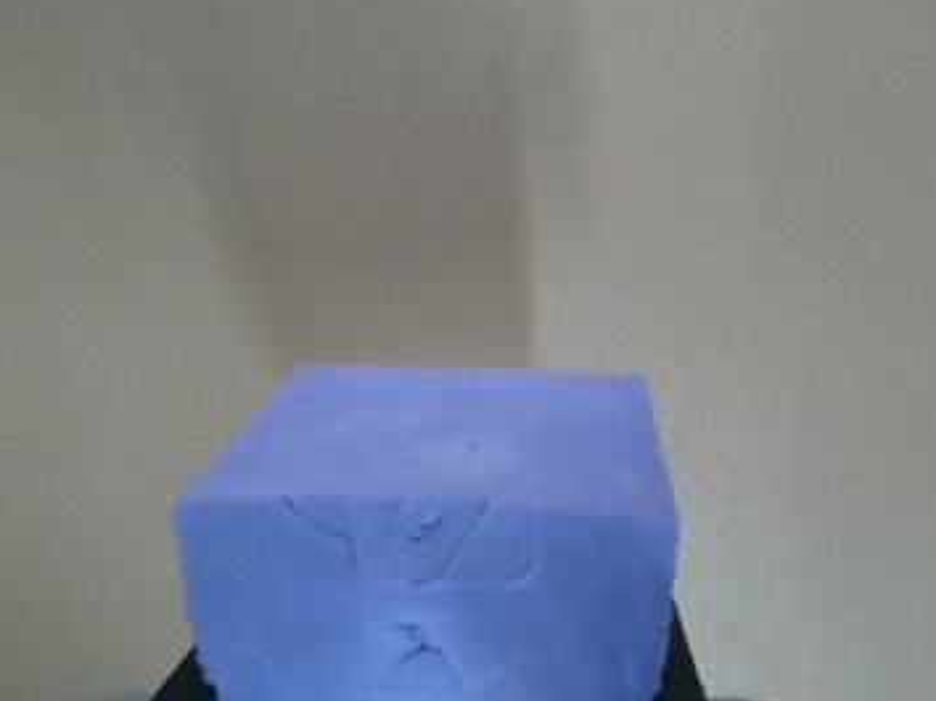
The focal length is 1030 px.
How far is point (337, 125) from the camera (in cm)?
25.0
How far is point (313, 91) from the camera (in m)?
0.248
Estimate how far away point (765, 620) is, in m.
0.274
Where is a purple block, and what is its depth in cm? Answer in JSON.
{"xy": [432, 554], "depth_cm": 11.9}
